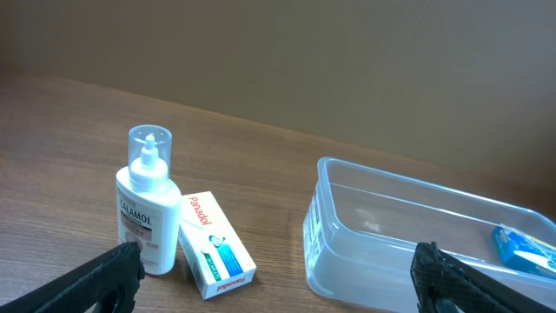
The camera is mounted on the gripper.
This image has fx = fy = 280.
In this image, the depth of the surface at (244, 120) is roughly sixty-one centimetres.
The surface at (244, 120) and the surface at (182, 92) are fourteen centimetres apart.
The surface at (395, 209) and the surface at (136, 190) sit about thirty-one centimetres from each other.
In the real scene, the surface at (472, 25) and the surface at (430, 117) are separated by nineteen centimetres, point to point.
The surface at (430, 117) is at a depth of sixty-three centimetres.
